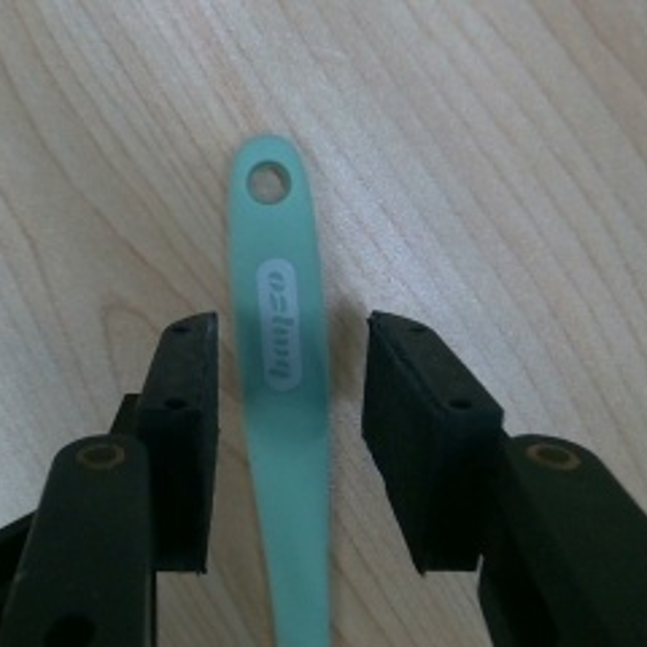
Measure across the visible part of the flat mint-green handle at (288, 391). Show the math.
Actual span ~ 1.6 cm
Endpoints: (243, 395), (326, 388)
Span in the image = sqrt((326 - 243)**2 + (395 - 388)**2) = 83 px
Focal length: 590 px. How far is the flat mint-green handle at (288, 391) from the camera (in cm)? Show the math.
Depth = focal length * actual span / span in the image = 590 * 1.6 / 83 = 11.4 cm
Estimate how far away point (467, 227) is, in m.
0.115
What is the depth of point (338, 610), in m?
0.128
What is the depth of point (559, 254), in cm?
11.6
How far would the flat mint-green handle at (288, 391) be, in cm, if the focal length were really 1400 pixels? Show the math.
Depth = focal length * actual span / span in the image = 1400 * 1.6 / 83 = 27.0 cm
